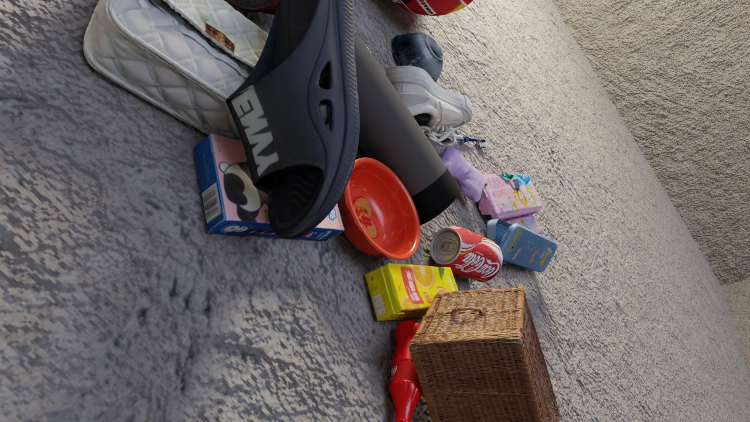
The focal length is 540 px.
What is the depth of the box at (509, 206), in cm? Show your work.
Opposite edges: (478, 203), (541, 203)
True size across the view: about 11.9 cm
Size in pixels = 541 - 478 = 63 px
Depth = focal length * true size / size in pixels = 540 * 11.9 / 63 = 102.0 cm
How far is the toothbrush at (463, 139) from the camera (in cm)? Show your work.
Opposite edges: (434, 136), (485, 140)
True size across the view: about 9.3 cm
Size in pixels = sqrt((485 - 434)^2 + (140 - 136)^2) = 51 px
Depth = focal length * true size / size in pixels = 540 * 9.3 / 51 = 98.5 cm
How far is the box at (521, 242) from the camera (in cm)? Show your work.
Opposite edges: (486, 227), (553, 256)
True size across the view: about 12.3 cm
Size in pixels = sqrt((553 - 486)^2 + (256 - 227)^2) = 73 px
Depth = focal length * true size / size in pixels = 540 * 12.3 / 73 = 91.0 cm
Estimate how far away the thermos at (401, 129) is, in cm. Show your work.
Opposite edges: (355, 42), (457, 198)
True size across the view: about 24.5 cm
Size in pixels = sqrt((457 - 355)^2 + (198 - 42)^2) = 186 px
Depth = focal length * true size / size in pixels = 540 * 24.5 / 186 = 71.1 cm
